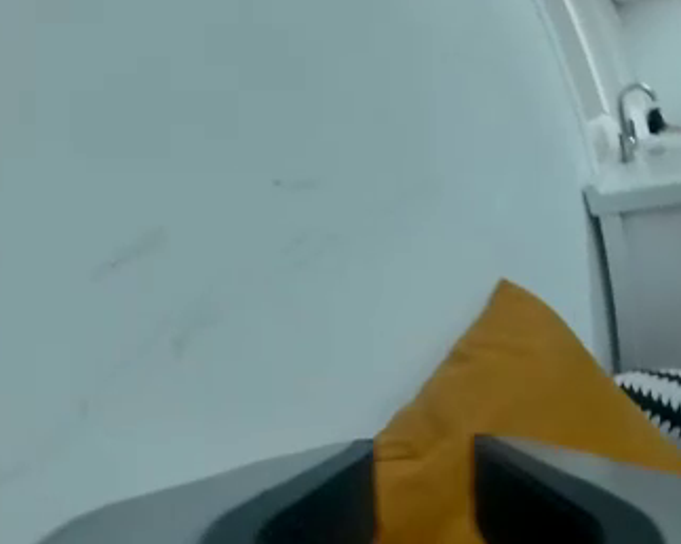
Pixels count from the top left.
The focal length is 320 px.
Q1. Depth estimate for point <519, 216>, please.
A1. 16in

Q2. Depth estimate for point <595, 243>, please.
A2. 24in

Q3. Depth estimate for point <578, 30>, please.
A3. 57in

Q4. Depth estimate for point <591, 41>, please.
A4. 56in

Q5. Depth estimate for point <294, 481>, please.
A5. 3in

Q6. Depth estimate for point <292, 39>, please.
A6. 10in

